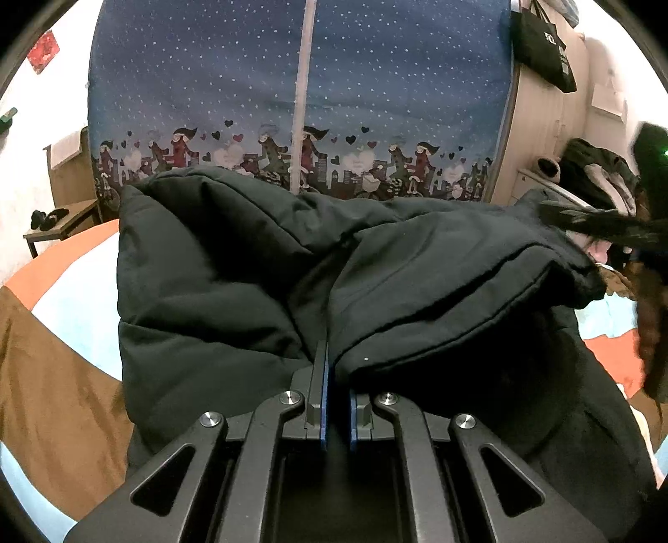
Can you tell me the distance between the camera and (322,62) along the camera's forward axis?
0.503 meters

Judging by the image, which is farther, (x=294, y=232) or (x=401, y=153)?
(x=401, y=153)

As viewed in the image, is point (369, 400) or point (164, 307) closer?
point (369, 400)

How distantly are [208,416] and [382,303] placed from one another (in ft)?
0.262

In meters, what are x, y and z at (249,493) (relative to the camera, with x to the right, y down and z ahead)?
(-0.019, 0.047, 0.040)

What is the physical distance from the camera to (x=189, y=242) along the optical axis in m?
0.155

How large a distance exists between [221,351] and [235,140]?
66.3cm

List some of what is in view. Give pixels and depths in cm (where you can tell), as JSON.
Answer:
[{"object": "striped bed cover", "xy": [63, 334]}, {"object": "black padded jacket", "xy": [259, 272], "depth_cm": 16.4}]

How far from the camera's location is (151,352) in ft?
0.337

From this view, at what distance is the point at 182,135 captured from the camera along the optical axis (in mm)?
545

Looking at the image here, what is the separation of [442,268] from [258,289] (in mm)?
111

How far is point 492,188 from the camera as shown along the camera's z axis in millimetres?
924

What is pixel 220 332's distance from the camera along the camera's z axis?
131 millimetres

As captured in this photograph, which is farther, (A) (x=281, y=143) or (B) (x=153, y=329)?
(A) (x=281, y=143)

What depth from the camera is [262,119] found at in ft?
1.855

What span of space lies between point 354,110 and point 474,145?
476 mm

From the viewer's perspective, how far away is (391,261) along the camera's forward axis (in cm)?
13.3

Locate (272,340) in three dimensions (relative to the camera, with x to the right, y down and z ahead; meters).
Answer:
(-0.035, 0.032, 0.137)
